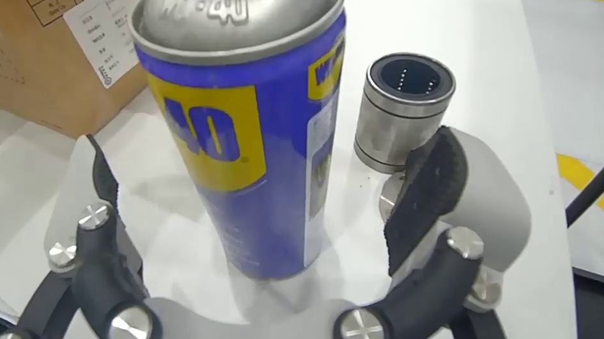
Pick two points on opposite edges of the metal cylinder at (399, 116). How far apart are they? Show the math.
Physical size ≈ 8.4 cm
Edges: (382, 172), (419, 54)
Apparent size = √((419 - 382)² + (172 - 54)²) = 124 px
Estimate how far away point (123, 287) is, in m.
0.07
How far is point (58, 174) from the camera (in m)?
0.26
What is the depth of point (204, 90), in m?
0.08
